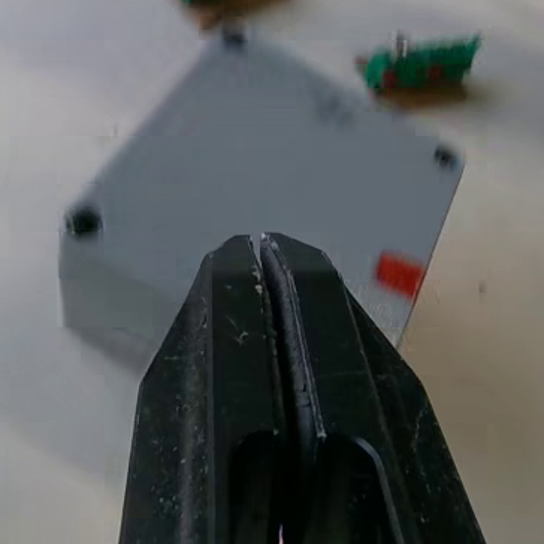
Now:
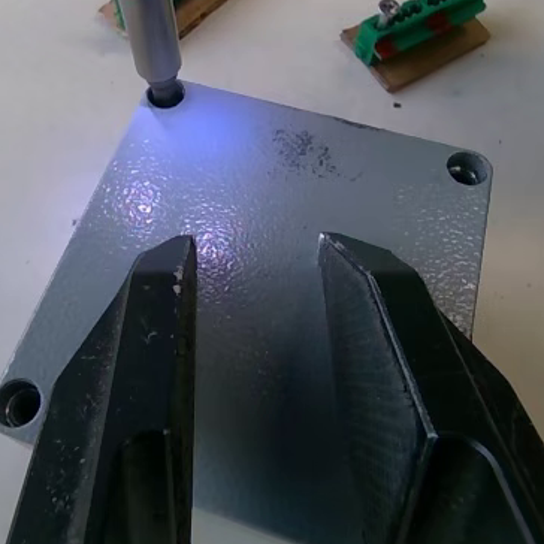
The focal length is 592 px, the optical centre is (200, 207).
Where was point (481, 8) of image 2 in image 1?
[467, 72]
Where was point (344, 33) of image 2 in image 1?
[356, 58]
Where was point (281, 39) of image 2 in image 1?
[305, 49]
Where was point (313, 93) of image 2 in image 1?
hidden
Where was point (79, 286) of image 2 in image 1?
[147, 160]
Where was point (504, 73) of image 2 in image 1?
[474, 126]
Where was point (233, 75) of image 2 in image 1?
hidden
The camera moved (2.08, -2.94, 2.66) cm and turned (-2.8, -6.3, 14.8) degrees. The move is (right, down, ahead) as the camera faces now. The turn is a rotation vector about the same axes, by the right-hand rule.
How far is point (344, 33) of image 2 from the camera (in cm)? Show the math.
In image 1: (356, 58)
Lens distortion: small
With the camera's turn undone = (356, 58) rotated by (2.8, 6.3, -14.8) degrees = (380, -24)
Parallax in y = -24 − 33 = -57 px
Pixels from centre = -24 − 207 = -231 px
Depth = (focal length × move down − pixels from centre × move ahead) / parallax = (592 × (-2.94) − (-231) × 2.66) / (-57) = (-1740.48 − (-614.46)) / (-57) = -1126.02 / (-57) = 19.8 cm
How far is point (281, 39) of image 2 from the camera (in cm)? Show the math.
In image 1: (305, 49)
Lens distortion: small
With the camera's turn undone = (305, 49) rotated by (2.8, 6.3, -14.8) degrees = (325, -17)
Parallax in y = -17 − 39 = -56 px
Pixels from centre = -17 − 207 = -224 px
Depth = (focal length × move down − pixels from centre × move ahead) / parallax = (592 × (-2.94) − (-224) × 2.66) / (-56) = (-1740.48 − (-595.84)) / (-56) = -1144.64 / (-56) = 20.4 cm
